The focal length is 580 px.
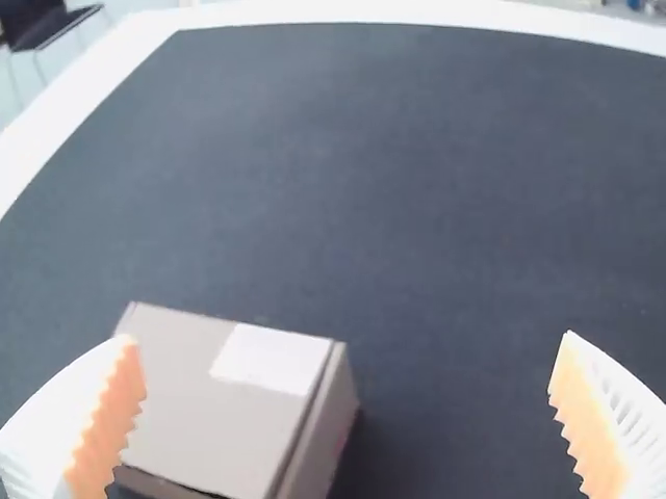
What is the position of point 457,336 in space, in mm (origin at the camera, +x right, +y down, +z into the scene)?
(97, 62, 469)

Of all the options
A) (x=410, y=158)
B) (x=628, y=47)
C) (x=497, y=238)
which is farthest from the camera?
(x=628, y=47)

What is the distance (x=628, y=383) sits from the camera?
112 mm

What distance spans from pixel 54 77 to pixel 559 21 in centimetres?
99.0

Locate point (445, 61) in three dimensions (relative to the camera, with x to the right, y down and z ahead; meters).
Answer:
(0.154, -0.294, 0.785)

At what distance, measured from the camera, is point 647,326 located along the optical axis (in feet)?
1.437

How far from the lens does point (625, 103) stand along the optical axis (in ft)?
2.192

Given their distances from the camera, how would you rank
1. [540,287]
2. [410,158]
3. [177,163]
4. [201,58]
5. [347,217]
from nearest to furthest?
[540,287]
[347,217]
[410,158]
[177,163]
[201,58]

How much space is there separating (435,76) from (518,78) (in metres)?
0.120

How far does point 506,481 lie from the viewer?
0.372 metres

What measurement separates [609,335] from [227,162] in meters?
0.478

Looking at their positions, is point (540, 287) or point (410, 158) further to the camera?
point (410, 158)

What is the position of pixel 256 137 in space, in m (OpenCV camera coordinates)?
(-0.107, -0.158, 0.711)

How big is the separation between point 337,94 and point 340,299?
35.9 centimetres

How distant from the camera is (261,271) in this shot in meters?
0.551

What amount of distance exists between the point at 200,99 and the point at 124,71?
0.867ft

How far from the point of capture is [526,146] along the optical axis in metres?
0.626

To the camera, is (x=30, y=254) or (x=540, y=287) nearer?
(x=540, y=287)

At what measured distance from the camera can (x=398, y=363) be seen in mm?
459

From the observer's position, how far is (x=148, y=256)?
1.939 feet

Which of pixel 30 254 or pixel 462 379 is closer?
pixel 462 379

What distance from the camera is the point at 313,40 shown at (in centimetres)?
89.2

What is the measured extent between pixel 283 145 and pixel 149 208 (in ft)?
0.595
